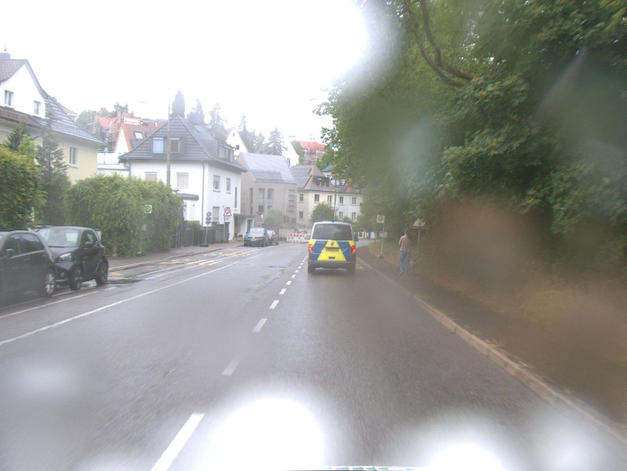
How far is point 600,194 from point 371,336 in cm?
485

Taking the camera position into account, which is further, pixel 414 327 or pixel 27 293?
pixel 27 293

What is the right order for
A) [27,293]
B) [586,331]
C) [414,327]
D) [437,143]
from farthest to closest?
[437,143], [27,293], [414,327], [586,331]

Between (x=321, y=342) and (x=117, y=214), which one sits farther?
(x=117, y=214)

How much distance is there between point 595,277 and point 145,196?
26343mm

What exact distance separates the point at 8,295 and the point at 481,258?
1430 cm

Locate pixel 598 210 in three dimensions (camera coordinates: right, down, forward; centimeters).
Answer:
(503, -43, 1099)

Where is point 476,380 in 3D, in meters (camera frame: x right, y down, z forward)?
(1.79, 1.51, 6.89)

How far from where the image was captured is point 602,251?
11338 mm

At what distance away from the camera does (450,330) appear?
1046 cm

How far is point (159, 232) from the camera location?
122 feet

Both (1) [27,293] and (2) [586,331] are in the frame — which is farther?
(1) [27,293]

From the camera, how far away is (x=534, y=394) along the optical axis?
6.32 metres

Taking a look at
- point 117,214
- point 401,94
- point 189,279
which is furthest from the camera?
point 401,94

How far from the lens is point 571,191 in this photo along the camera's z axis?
1199 centimetres

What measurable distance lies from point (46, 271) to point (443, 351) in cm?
941

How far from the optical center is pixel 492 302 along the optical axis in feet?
43.8

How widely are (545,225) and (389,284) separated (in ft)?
18.1

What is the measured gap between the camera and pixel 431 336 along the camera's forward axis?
9.71 m

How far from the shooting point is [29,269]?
1318cm

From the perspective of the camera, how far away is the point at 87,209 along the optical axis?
3098 centimetres

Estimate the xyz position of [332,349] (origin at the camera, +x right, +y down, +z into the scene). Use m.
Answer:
(0.25, 1.48, 8.64)

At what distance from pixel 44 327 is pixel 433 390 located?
6.82 metres
